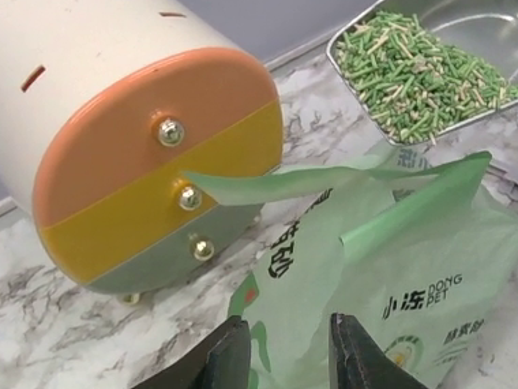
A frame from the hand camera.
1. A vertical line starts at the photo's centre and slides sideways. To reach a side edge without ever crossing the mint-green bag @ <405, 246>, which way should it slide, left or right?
Left.
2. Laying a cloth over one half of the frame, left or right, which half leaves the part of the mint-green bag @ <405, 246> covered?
Right.
